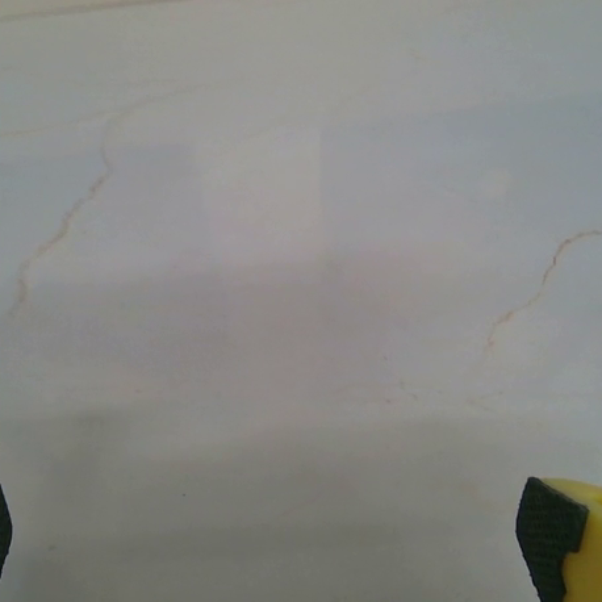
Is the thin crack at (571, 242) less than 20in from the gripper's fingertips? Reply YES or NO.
YES
